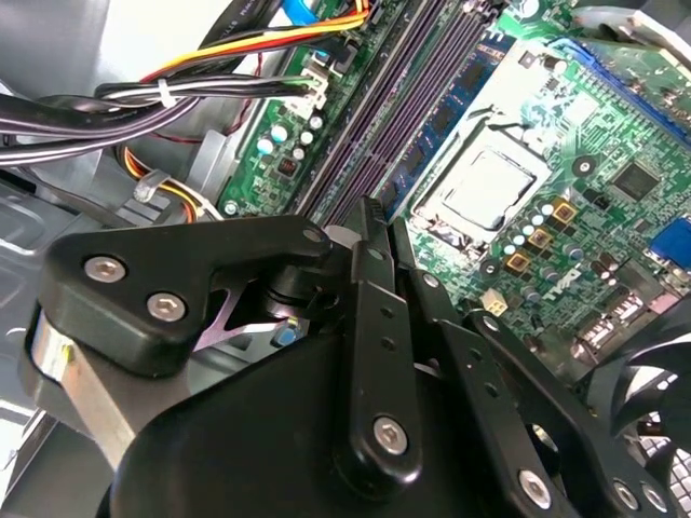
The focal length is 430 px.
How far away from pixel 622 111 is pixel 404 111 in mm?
107

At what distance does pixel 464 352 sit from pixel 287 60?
0.157 meters

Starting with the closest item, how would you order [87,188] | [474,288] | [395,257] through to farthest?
[395,257] → [87,188] → [474,288]

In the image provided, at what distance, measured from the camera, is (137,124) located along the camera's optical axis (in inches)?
6.24

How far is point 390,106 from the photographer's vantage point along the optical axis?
0.203 metres

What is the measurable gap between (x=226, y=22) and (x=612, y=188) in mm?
207

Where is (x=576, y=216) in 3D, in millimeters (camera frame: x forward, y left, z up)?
(237, -129, 22)

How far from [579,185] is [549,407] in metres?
0.165

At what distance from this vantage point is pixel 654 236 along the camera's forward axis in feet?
0.797

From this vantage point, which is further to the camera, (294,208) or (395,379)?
(294,208)

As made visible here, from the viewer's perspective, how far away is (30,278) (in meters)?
0.146

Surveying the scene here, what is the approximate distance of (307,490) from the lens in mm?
59

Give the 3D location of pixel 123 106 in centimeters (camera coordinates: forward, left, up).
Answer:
(15.2, 7.9, 5.4)

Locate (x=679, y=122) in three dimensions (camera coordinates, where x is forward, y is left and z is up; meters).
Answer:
(0.189, -0.150, 0.059)

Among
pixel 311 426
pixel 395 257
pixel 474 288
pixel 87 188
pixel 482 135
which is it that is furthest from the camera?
pixel 474 288

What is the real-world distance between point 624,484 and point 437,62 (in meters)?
0.174

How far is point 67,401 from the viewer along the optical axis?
0.080 metres

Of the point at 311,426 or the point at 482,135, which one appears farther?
the point at 482,135

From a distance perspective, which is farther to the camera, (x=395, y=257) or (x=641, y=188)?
(x=641, y=188)

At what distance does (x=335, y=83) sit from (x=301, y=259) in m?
0.120

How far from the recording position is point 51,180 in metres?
0.164

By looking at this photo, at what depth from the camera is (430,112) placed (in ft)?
0.677

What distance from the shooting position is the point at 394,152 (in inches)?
8.48
